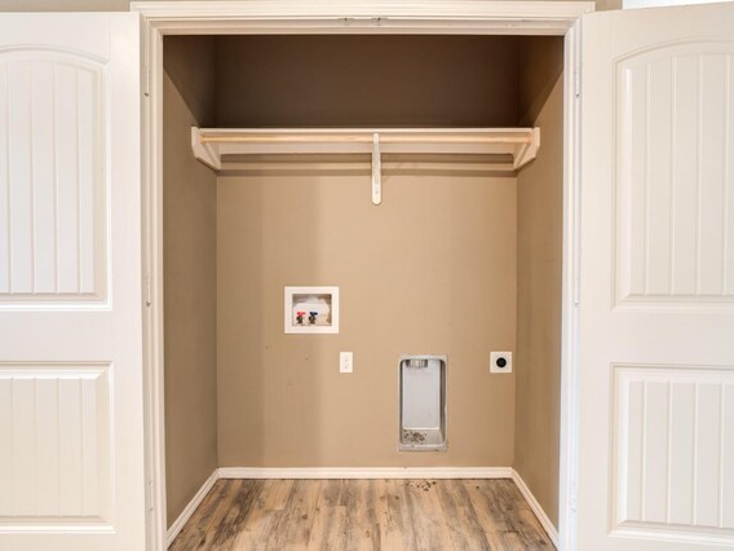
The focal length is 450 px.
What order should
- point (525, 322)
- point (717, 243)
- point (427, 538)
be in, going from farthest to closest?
1. point (525, 322)
2. point (427, 538)
3. point (717, 243)

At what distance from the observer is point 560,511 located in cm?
169

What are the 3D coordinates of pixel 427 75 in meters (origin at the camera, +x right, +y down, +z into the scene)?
(0.33, -1.09, 2.48)

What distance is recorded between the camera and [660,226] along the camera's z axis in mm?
1525

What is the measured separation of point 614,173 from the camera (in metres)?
1.55

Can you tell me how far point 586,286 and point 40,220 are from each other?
1.89 metres

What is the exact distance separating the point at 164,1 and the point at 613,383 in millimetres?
2061

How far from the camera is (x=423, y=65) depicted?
248 cm

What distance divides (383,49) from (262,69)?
2.18ft

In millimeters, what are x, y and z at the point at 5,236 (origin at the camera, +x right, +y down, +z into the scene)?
(-1243, -136, 1568)

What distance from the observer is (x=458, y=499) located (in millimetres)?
2251

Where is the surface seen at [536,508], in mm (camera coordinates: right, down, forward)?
(786, 1079, 2093)

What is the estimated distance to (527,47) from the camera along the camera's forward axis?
2312 millimetres

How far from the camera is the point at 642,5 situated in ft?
5.69

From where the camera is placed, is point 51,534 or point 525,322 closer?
point 51,534

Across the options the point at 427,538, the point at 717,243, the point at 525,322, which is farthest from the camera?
the point at 525,322

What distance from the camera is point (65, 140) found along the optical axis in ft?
5.12

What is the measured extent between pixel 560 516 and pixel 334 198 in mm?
1766

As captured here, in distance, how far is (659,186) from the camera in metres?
1.53

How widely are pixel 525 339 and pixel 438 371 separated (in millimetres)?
500

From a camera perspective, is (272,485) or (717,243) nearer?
(717,243)

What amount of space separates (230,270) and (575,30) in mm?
1908

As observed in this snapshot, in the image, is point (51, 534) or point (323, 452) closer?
point (51, 534)
